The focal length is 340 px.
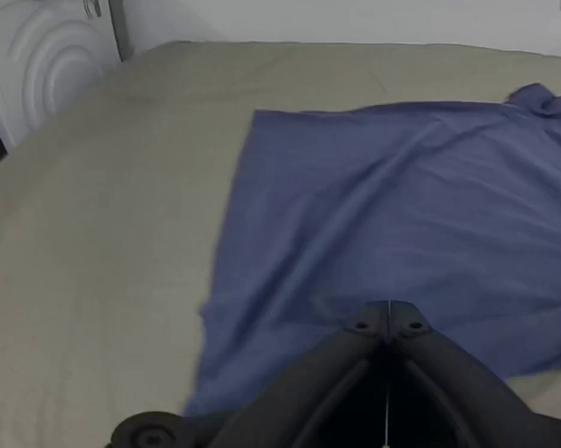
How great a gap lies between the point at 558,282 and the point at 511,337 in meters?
0.09

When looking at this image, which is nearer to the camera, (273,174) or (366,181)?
(366,181)

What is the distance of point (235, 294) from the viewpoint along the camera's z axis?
0.32m

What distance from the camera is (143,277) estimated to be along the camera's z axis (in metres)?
0.36

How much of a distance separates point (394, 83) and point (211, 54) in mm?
556

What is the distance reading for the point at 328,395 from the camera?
0.07 meters

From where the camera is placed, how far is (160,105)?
65.7cm

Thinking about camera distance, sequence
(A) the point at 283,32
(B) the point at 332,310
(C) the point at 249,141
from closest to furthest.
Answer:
(B) the point at 332,310, (C) the point at 249,141, (A) the point at 283,32

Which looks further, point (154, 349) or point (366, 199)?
point (366, 199)

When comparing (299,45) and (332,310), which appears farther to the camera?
(299,45)

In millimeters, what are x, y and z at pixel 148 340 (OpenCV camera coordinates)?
(-129, 110, 305)

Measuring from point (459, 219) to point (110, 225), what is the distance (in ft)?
1.40

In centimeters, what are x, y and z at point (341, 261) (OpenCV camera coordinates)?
(5.8, 3.7, 32.7)

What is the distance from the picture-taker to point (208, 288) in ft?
1.10

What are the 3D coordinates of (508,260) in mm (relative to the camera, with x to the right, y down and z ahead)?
(222, 45, 284)

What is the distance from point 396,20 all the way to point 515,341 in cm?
100.4

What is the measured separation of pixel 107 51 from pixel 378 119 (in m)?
1.05

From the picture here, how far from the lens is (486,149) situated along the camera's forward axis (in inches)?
16.02

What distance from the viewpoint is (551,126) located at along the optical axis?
0.41m

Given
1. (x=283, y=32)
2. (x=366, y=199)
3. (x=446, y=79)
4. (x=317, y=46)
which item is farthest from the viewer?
(x=283, y=32)

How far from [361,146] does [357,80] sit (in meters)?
0.26

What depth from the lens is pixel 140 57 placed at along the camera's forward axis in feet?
3.17

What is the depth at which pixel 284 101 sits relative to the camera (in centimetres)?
59.4
